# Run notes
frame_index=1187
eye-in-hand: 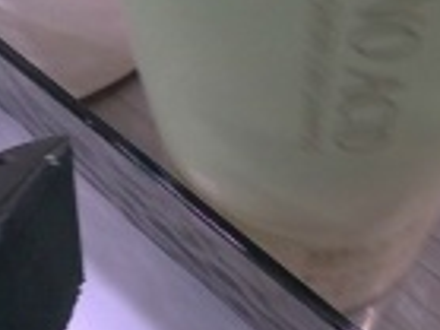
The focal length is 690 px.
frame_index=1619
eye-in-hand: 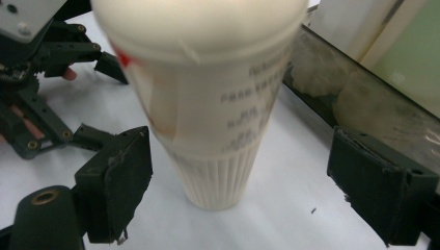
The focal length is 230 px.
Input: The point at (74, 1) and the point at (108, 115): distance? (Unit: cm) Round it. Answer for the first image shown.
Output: 5
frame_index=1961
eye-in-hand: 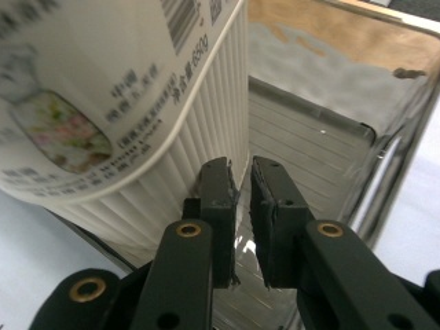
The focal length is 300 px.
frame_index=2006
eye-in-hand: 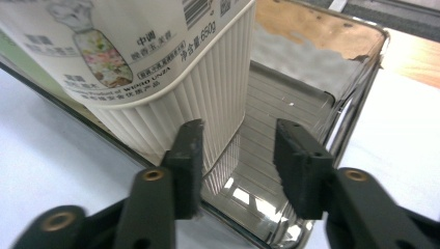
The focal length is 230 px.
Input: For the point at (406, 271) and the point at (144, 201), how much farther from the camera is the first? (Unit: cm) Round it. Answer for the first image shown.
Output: 3
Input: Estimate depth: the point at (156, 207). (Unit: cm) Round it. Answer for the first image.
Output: 18
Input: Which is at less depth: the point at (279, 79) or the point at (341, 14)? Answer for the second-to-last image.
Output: point at (341, 14)
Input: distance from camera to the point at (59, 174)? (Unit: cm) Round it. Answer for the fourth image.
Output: 19
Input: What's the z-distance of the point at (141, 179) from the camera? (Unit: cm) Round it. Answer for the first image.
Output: 16
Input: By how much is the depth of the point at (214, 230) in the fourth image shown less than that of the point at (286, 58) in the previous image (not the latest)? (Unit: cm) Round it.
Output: 3
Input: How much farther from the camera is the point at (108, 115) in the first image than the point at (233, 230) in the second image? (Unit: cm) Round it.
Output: 7
